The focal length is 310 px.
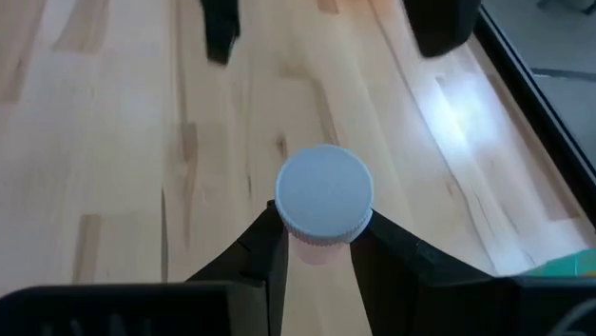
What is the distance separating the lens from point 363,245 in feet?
0.284

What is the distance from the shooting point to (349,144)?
25.0 cm

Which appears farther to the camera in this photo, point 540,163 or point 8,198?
point 540,163

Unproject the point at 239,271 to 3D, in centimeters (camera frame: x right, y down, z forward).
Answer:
(-1.2, 2.1, 6.2)

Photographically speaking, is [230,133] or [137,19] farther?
[137,19]

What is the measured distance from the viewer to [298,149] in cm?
23.5

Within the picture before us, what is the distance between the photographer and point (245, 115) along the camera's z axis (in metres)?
0.237

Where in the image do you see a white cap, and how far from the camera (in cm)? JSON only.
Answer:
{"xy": [324, 194], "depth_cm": 7.9}

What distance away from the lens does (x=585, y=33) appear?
2437 millimetres

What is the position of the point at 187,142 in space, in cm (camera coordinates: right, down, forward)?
(-7.7, -1.8, 21.4)

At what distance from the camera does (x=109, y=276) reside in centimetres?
16.5

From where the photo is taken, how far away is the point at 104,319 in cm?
3.5

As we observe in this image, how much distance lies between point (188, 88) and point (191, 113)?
23 mm

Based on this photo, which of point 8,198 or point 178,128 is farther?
point 178,128

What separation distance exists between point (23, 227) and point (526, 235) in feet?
1.142

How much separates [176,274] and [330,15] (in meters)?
0.287

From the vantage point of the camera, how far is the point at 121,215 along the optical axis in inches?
7.12

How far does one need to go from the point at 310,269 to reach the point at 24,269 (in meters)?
0.154
